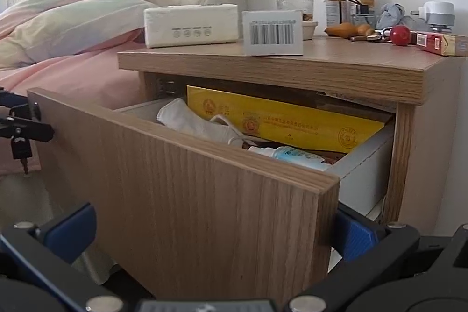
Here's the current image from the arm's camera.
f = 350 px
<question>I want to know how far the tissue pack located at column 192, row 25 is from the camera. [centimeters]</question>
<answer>Roughly 48.2 centimeters</answer>
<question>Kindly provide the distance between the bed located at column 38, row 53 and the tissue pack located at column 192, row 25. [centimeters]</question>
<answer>Roughly 31.3 centimeters</answer>
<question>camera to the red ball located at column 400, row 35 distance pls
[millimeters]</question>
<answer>Roughly 401 millimeters</answer>
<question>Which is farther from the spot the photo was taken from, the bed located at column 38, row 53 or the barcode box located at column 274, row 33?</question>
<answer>The bed</answer>
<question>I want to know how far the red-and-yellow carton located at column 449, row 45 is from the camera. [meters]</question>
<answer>Roughly 0.280 meters</answer>
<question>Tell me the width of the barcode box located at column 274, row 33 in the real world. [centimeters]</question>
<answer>Roughly 5.1 centimeters</answer>
